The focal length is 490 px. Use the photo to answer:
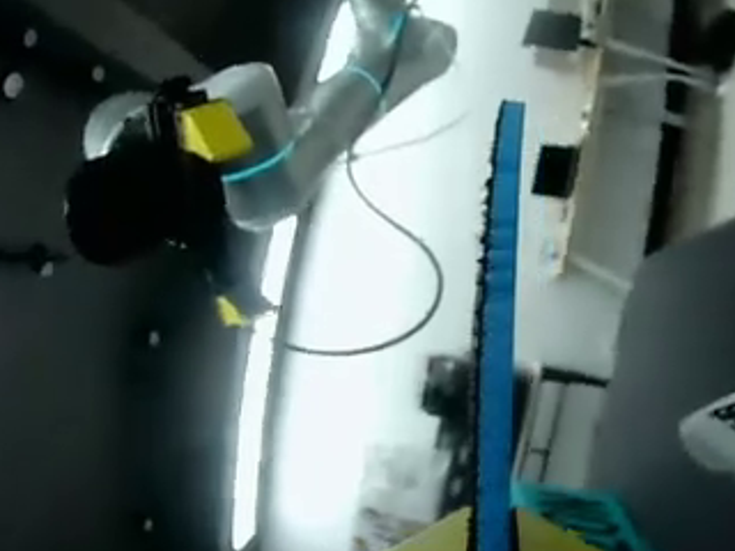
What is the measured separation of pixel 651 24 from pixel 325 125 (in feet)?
12.12

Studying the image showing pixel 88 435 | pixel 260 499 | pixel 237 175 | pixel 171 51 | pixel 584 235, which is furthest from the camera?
pixel 260 499

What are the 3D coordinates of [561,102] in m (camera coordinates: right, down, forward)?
(1.270, -1.236, 3.019)

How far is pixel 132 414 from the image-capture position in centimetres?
300.5

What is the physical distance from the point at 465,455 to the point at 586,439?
2.768ft

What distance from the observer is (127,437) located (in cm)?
295.4

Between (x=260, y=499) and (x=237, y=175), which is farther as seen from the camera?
(x=260, y=499)

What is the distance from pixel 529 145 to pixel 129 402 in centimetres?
321.6

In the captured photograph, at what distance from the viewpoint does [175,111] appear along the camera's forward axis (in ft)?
0.81

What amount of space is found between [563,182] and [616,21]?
1636mm

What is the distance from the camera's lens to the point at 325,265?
3477mm

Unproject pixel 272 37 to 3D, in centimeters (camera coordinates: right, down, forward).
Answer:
(-82.9, -181.8, 340.8)

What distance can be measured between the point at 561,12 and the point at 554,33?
0.31 m

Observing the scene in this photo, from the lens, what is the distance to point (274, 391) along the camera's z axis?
11.707ft

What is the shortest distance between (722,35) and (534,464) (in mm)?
2959

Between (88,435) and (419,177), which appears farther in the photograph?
(419,177)

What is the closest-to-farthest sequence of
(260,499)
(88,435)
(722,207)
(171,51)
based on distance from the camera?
(722,207) → (171,51) → (88,435) → (260,499)

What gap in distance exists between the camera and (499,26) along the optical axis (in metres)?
3.20

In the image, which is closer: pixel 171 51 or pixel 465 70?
pixel 171 51

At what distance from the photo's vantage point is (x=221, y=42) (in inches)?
123.89

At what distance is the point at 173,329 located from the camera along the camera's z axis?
336.8 cm

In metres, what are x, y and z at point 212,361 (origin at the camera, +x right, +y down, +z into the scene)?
(-1.132, 0.576, 3.327)

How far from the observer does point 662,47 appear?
114.76 inches
